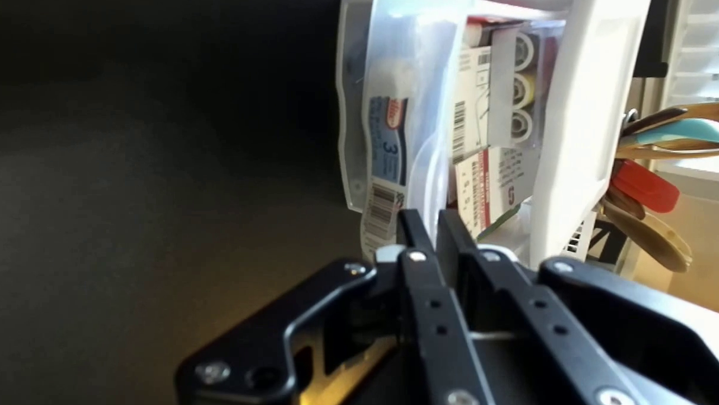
### Need depth of the surface at 316,32 from the camera. I need it in inches. Reply in plain English.
The z-distance from the camera to the surface at 316,32 is 12.4 in.

### Which one is less deep in the scene, the surface at 148,118 or the surface at 706,206? Reply in plain English.
Of the surface at 706,206 and the surface at 148,118, the one nearer the lens is the surface at 148,118.

### Depth reading at the surface at 253,350? I need it in inches. Reply in plain English.
The surface at 253,350 lies at roughly 3.5 in from the camera.

### please estimate depth for the surface at 260,285
I need it in inches. Reply in plain English.
Measured from the camera, the surface at 260,285 is 12.9 in away.

### Range to the surface at 626,31? I need it in inches. Reply in plain English.
Along the camera's viewing axis, the surface at 626,31 is 13.6 in out.

